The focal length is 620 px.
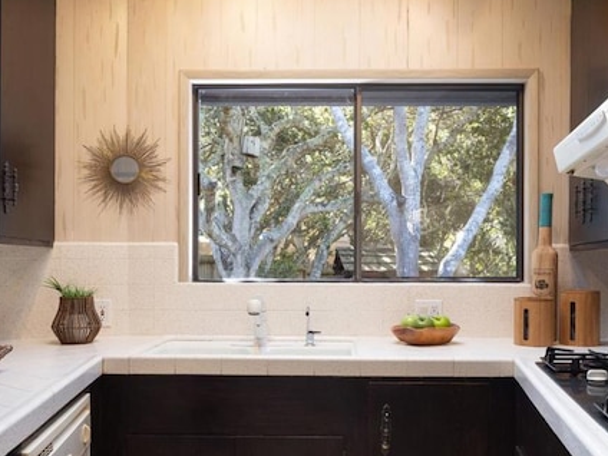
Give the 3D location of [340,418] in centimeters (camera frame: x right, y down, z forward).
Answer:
(12, 63, 205)

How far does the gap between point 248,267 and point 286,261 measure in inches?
6.5

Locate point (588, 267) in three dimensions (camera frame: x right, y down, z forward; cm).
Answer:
(116, 16, 250)

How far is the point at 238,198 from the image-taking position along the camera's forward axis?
2747 millimetres

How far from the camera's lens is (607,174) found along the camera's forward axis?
1617mm

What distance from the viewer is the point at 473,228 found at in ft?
8.78

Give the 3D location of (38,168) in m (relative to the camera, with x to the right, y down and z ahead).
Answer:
(-1.00, -0.22, 2.39)

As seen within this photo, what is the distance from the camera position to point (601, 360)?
1765mm

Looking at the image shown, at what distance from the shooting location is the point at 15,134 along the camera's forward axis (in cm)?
217

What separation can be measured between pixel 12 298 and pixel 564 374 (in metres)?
2.10

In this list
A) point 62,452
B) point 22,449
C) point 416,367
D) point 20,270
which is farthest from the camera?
point 20,270

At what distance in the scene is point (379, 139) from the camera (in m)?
2.72

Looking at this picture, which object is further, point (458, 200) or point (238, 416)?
point (458, 200)

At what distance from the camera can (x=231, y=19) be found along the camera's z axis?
264 cm

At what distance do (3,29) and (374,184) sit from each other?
1.50 m

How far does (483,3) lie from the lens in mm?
2587

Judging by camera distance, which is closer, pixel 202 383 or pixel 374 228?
pixel 202 383

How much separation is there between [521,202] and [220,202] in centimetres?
131

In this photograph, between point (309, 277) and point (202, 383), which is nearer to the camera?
point (202, 383)

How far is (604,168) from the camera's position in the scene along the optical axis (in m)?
1.59

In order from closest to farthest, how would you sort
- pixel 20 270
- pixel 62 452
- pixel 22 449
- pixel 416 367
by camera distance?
1. pixel 22 449
2. pixel 62 452
3. pixel 416 367
4. pixel 20 270

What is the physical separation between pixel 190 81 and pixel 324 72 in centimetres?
57

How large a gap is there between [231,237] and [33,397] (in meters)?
1.33
